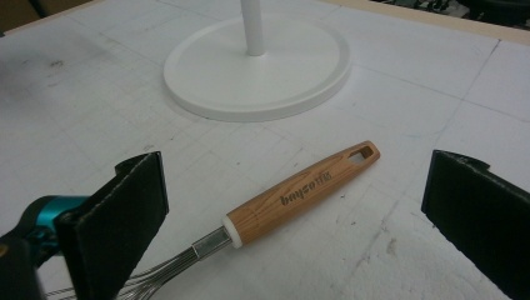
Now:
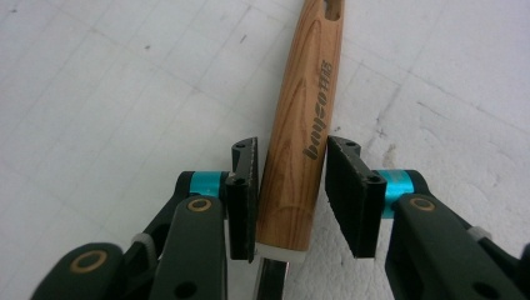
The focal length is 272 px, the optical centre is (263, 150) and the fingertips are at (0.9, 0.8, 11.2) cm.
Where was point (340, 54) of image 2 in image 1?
[355, 177]
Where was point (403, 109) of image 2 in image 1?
[400, 216]
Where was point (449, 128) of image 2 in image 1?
[436, 233]
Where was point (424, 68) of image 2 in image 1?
[415, 192]
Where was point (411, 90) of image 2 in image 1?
[406, 205]
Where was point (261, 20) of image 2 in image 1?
[308, 156]
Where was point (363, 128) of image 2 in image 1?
[371, 225]
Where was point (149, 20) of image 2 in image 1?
[242, 150]
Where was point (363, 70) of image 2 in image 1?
[371, 189]
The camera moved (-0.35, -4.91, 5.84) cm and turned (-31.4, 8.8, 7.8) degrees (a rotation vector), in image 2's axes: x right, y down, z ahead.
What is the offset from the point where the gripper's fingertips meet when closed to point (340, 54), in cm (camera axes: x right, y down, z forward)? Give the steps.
In image 1: (355, 177)
Lens distortion: small
Without the rotation = (355, 177) rotated by (31.4, -8.8, -7.8) degrees = (309, 10)
Shift in y = 10 - 54 = -44 px
Pixels from centre = 10 - 150 = -140 px
Depth = (focal length × move down - pixels from centre × move ahead) / shift = (272 × (-4.91) - (-140) × 5.84) / (-44) = (-1335.52 - (-817.6)) / (-44) = -517.92 / (-44) = 11.8 cm
Right of the camera = (x - centre x) × depth / focal length = (340 - 263) × 11.8 / 272 = 3.3 cm
Down from the camera = (y - centre y) × depth / focal length = (54 - 150) × 11.8 / 272 = -4.2 cm
Offset = (right, down, depth) - fingertips = (3.3, -4.2, 11.8) - (0.9, 0.8, 11.2) = (2.4, -5.0, 0.6) cm
Between the fingers? no
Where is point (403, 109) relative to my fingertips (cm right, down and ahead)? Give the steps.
In image 1: (400, 216)
Lens distortion: small
Without the rotation = (400, 216) rotated by (31.4, -8.8, -7.8) degrees = (351, 47)
Shift in y = 47 - 109 = -62 px
Pixels from centre = 47 - 150 = -103 px
Depth = (focal length × move down - pixels from centre × move ahead) / shift = (272 × (-4.91) - (-103) × 5.84) / (-62) = (-1335.52 - (-601.52)) / (-62) = -734 / (-62) = 11.8 cm
Right of the camera = (x - centre x) × depth / focal length = (403 - 263) × 11.8 / 272 = 6.1 cm
Down from the camera = (y - centre y) × depth / focal length = (109 - 150) × 11.8 / 272 = -1.8 cm
Offset = (right, down, depth) - fingertips = (6.1, -1.8, 11.8) - (0.9, 0.8, 11.2) = (5.2, -2.6, 0.6) cm
Between the fingers? no
